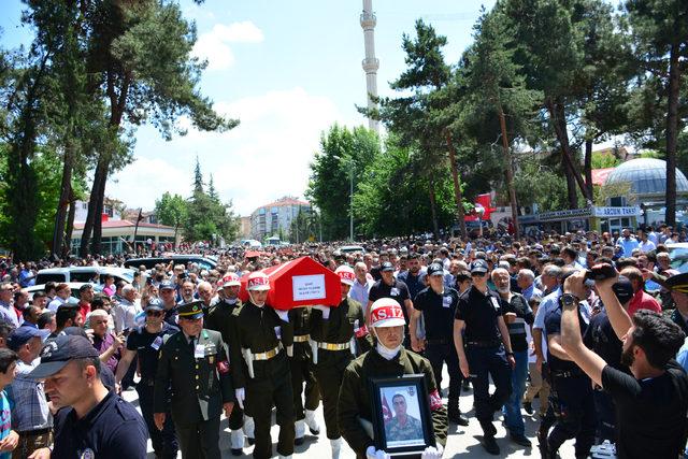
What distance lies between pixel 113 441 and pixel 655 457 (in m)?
2.76

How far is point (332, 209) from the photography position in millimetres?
60938

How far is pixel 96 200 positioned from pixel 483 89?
802 inches

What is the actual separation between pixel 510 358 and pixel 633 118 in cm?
2950

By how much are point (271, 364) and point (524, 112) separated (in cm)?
2362

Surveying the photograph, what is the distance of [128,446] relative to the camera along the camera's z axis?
2.57 meters

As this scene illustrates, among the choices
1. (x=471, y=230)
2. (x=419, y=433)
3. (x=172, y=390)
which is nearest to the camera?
(x=419, y=433)

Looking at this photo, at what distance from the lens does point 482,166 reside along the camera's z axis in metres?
27.4

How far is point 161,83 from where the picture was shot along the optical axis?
25797mm

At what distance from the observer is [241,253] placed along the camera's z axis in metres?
35.9

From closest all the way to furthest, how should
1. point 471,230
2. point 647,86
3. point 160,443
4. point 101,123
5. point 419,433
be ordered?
point 419,433, point 160,443, point 101,123, point 647,86, point 471,230

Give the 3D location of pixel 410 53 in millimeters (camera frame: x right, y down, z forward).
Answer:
(3631, -9683, 29719)

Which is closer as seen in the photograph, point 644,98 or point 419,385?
point 419,385

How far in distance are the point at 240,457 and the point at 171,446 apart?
1.18 metres

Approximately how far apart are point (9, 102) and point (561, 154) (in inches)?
1302

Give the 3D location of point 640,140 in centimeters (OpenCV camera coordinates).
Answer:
(2042, -615, 3731)

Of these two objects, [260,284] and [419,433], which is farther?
[260,284]

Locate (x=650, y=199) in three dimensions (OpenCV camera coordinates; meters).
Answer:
(31.30, -3.07, 55.19)

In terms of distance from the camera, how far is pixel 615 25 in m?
29.8

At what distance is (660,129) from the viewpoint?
32.4m

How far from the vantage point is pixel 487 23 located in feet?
81.7

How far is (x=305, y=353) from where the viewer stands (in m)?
7.18

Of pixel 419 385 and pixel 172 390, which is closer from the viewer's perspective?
pixel 419 385
